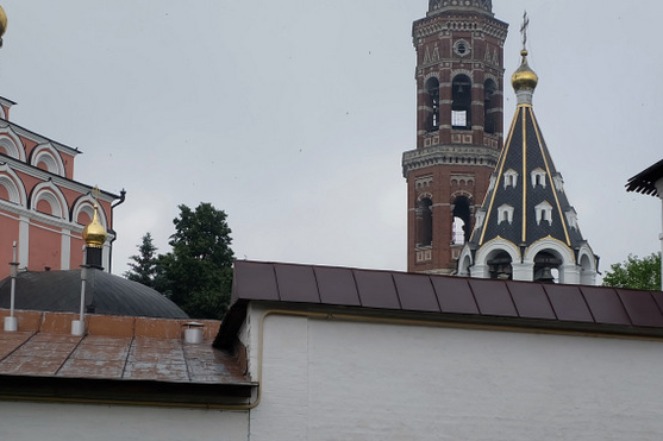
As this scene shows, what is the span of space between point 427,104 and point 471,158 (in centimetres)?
370

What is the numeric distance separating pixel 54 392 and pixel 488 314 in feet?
15.0

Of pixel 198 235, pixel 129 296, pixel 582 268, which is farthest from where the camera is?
pixel 198 235

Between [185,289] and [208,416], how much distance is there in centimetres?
2989

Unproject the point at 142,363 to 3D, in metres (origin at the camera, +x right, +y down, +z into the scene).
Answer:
(-1.96, 1.47, 12.22)

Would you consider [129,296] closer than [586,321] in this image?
No

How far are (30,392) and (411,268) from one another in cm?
4003

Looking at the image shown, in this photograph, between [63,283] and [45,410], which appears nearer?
[45,410]

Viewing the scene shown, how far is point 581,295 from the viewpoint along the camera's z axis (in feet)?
43.0

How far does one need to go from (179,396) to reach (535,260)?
83.8 feet

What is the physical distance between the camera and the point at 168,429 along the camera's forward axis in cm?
1135

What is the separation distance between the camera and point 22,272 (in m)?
33.7

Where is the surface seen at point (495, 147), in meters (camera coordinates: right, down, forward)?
(6.98, -3.09, 50.10)

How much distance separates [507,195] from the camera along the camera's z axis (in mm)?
37167

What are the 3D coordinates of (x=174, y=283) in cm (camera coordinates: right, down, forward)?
(-551, 220, 4138)

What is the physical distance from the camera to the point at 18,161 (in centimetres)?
3954

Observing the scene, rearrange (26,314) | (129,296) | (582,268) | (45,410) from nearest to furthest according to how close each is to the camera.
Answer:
1. (45,410)
2. (26,314)
3. (129,296)
4. (582,268)

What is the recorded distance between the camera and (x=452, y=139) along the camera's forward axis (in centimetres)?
5000

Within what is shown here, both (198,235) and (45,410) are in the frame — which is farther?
(198,235)

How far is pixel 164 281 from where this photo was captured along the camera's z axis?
41.5 meters

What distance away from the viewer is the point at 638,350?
13.0m

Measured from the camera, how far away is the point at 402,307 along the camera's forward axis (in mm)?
12333

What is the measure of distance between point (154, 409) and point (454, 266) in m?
38.6
